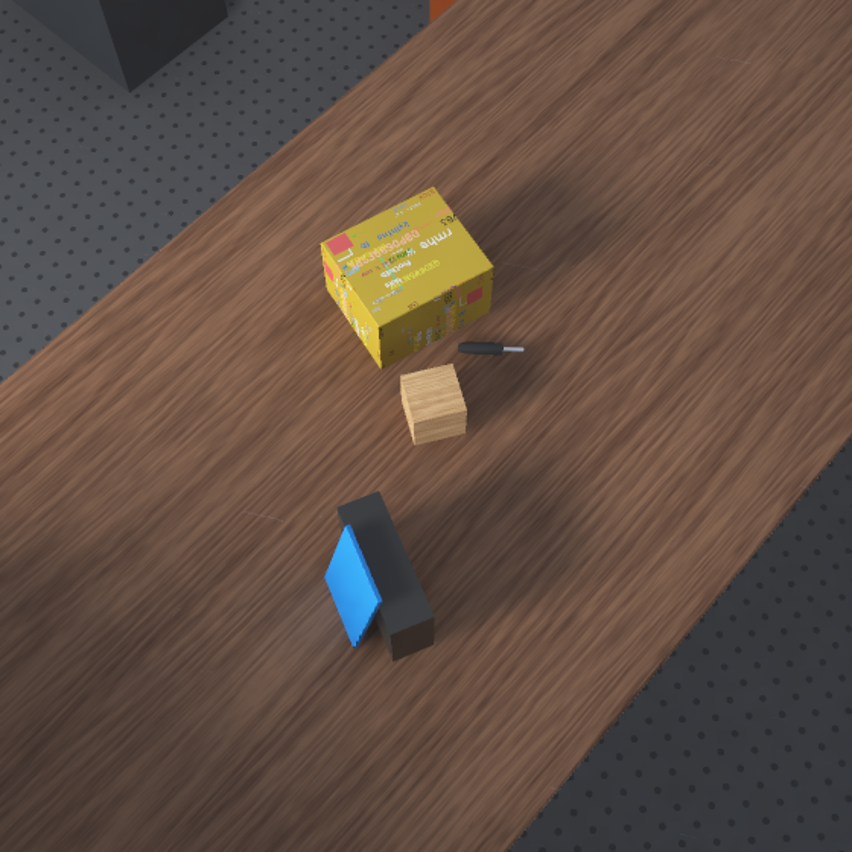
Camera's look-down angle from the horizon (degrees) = 65
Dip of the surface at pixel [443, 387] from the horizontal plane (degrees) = 0
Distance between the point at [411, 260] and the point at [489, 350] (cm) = 10
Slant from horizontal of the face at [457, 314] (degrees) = 90
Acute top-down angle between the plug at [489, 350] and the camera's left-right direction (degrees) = 2
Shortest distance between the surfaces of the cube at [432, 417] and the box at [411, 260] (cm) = 3
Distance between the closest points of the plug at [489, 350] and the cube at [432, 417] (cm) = 3
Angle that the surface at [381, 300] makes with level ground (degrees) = 0
